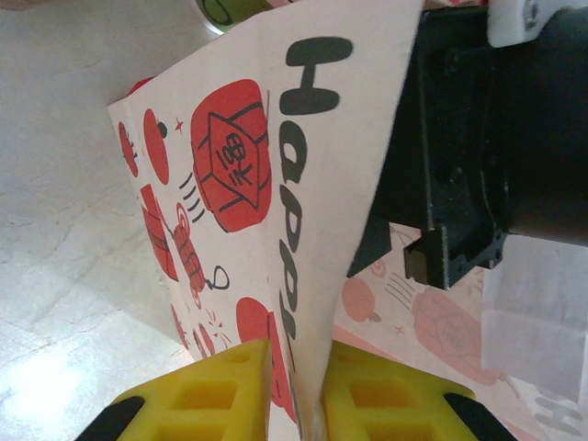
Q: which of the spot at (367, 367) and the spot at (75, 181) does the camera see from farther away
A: Of the spot at (367, 367) and the spot at (75, 181), the more distant from the viewpoint is the spot at (75, 181).
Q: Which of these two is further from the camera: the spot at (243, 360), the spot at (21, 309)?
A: Seen from the camera, of the spot at (243, 360) and the spot at (21, 309) the further one is the spot at (21, 309).
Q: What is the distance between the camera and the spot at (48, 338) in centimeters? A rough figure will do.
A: Looking through the camera, the spot at (48, 338) is about 26 cm away.
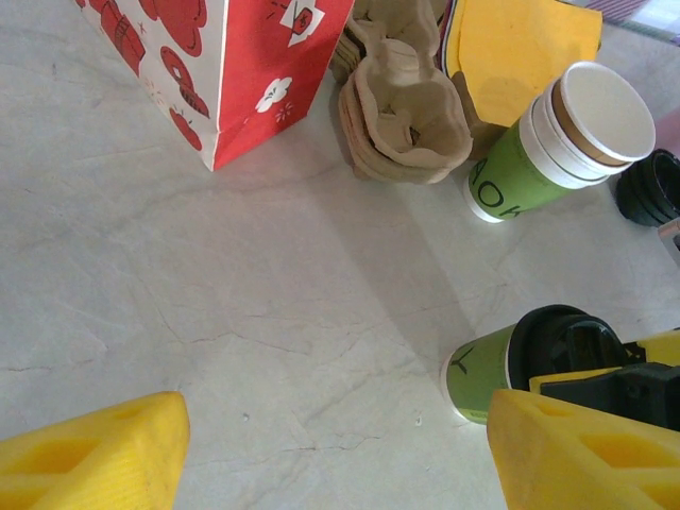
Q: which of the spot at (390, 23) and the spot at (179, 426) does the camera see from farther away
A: Of the spot at (390, 23) and the spot at (179, 426), the more distant from the viewpoint is the spot at (390, 23).
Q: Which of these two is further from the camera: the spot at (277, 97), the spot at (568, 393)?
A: Seen from the camera, of the spot at (277, 97) and the spot at (568, 393) the further one is the spot at (277, 97).
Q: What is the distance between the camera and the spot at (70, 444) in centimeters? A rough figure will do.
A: Looking through the camera, the spot at (70, 444) is about 7 cm away.
